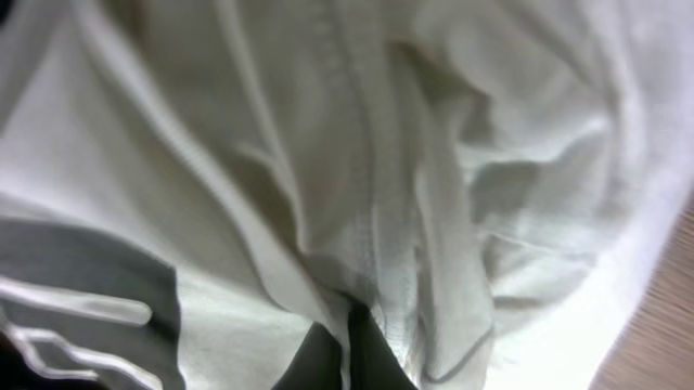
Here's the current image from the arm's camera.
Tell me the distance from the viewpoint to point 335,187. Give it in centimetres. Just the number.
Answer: 11.8
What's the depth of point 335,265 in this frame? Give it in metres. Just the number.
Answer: 0.128
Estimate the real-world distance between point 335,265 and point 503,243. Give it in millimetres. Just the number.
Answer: 59
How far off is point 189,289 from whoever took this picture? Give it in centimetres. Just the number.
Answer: 15.2
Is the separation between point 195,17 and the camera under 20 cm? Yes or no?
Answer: Yes.
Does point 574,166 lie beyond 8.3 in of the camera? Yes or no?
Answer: No.
